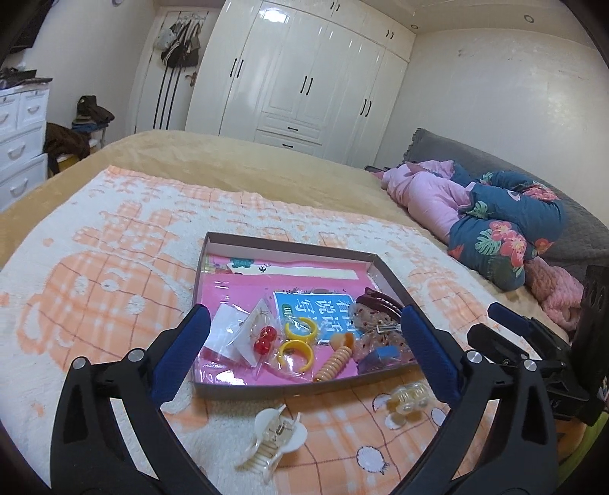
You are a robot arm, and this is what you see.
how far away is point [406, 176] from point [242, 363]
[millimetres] approx 1211 mm
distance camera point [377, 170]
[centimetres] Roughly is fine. That's 223 cm.
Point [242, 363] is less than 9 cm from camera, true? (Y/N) N
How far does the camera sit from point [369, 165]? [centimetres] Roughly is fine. It's 288 cm away.
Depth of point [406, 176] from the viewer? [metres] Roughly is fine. It's 1.14 m away.
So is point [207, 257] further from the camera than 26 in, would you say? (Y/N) N
